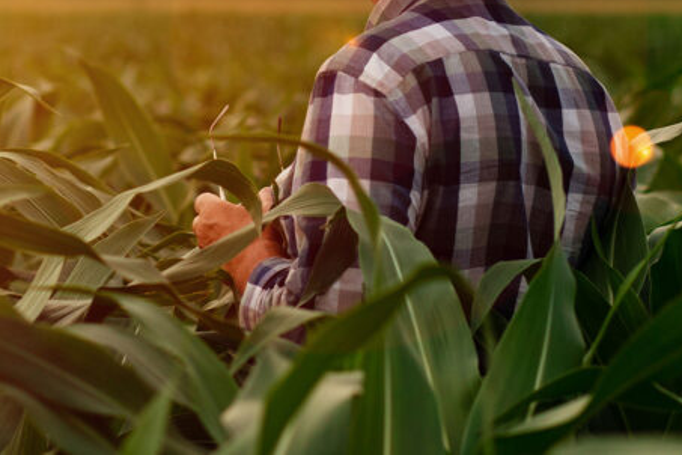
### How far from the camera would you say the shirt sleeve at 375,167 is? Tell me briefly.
Roughly 6.4 feet.

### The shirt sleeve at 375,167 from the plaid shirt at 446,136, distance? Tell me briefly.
0.3 feet

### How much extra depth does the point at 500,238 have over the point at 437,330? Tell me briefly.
Roughly 1.2 feet farther from the camera.

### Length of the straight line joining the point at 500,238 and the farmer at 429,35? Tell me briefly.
It's about 0.8 feet.

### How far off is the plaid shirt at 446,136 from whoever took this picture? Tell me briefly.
The plaid shirt at 446,136 sits about 6.5 feet away.

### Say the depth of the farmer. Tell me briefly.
The depth is 6.6 feet.

